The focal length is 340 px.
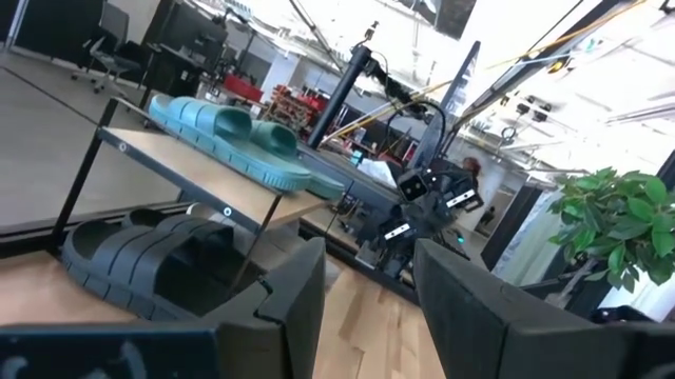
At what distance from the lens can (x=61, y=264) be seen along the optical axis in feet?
1.198

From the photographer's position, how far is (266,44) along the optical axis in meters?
3.819

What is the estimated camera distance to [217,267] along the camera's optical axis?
43.8 centimetres

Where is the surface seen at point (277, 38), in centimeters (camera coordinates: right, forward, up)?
(-70.6, 383.3, 174.8)

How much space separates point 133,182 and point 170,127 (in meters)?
2.055

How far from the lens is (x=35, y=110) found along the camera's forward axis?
267.3cm

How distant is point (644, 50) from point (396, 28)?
7.228 feet

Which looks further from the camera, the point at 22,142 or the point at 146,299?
the point at 22,142

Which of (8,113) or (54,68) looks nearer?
(8,113)

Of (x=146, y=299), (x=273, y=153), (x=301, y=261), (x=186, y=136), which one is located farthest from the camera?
(x=273, y=153)

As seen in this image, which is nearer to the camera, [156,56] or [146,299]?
[146,299]

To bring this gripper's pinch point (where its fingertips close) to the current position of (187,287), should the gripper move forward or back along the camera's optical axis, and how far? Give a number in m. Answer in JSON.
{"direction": "forward", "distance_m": 0.274}

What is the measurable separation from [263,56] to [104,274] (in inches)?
153.47

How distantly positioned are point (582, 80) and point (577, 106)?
0.980 feet

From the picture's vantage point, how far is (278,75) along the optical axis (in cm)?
388.7

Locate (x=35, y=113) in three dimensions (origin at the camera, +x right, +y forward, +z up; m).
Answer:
(-2.380, 2.634, 0.625)

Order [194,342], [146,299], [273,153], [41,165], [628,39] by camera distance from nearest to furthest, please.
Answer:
1. [194,342]
2. [146,299]
3. [273,153]
4. [41,165]
5. [628,39]

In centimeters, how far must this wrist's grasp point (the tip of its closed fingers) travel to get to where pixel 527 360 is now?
6.1

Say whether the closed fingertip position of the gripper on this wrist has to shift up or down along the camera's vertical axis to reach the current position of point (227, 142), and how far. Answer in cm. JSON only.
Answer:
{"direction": "up", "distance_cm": 8.8}

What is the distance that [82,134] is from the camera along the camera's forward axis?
268.4cm

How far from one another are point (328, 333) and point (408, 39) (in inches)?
152.29

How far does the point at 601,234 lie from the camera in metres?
0.550

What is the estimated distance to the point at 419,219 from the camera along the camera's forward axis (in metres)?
0.602

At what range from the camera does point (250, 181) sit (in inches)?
17.74

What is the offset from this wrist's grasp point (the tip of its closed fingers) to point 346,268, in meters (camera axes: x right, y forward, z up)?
(0.003, 0.621, -0.143)

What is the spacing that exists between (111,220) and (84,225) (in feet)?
0.201

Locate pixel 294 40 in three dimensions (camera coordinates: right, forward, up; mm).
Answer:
(-519, 3862, 1736)
